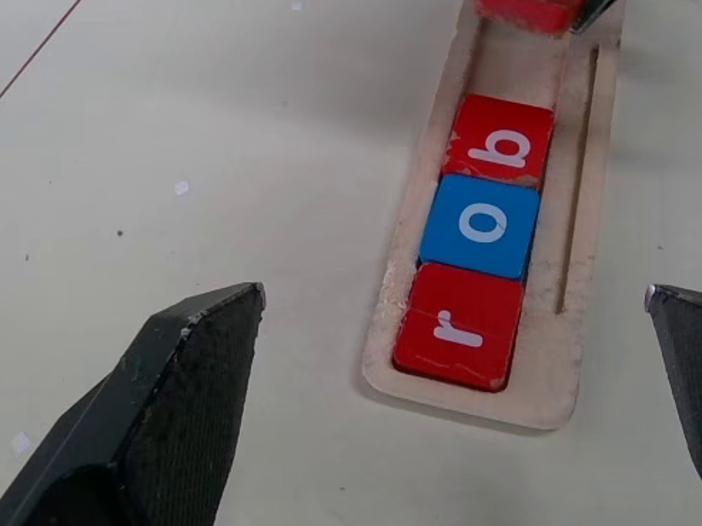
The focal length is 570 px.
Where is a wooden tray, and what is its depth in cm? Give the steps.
Location: (587, 204)
Opposite edges: (411, 168), (598, 213)
Size in the image = √((598 - 411)² + (213 - 168)²) = 192 px
Actual size ≈ 6.0 cm
Distance from the camera = focal length · actual size / size in the image = 570 · 6.0 / 192 = 17.8 cm
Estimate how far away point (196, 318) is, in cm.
7.5
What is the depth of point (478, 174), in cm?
17.5
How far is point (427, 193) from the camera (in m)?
0.178
